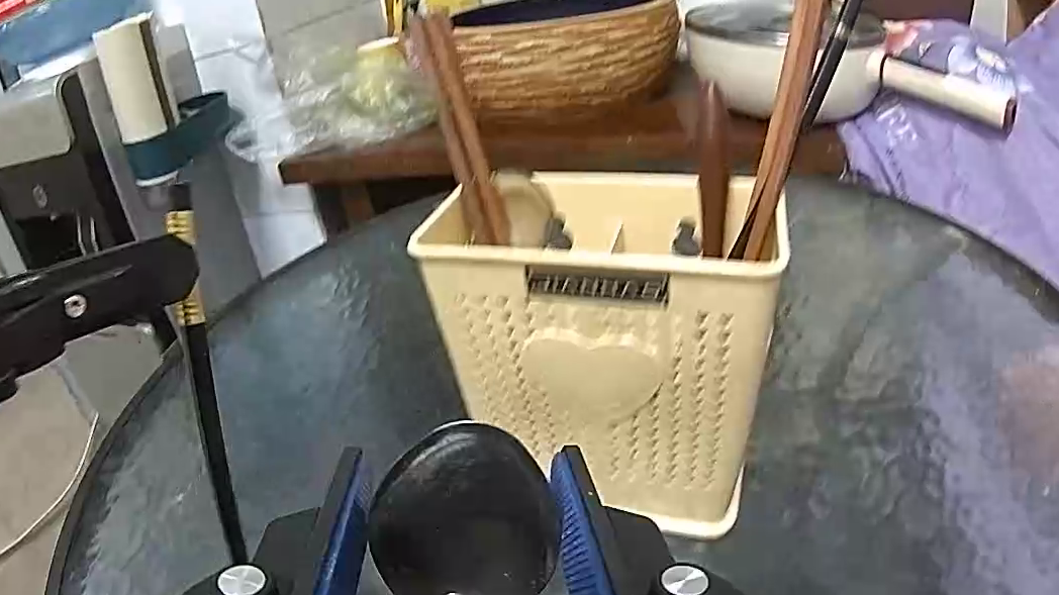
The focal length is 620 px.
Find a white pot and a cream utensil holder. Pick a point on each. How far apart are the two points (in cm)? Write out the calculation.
White pot: pixel (737, 39), depth ≈ 64.4 cm
Cream utensil holder: pixel (612, 345), depth ≈ 22.8 cm
Difference across the image ≈ 43.0 cm
Depth difference = 64.4 - 22.8 = 41.6 cm
Straight-line distance = √(difference across the image² + depth difference²) = √(43.0² + 41.6²) = 59.8 cm
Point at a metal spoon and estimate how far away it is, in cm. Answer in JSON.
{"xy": [461, 518], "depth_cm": 11.4}
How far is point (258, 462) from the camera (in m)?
0.381
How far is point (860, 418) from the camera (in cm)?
30.8
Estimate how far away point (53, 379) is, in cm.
103.6
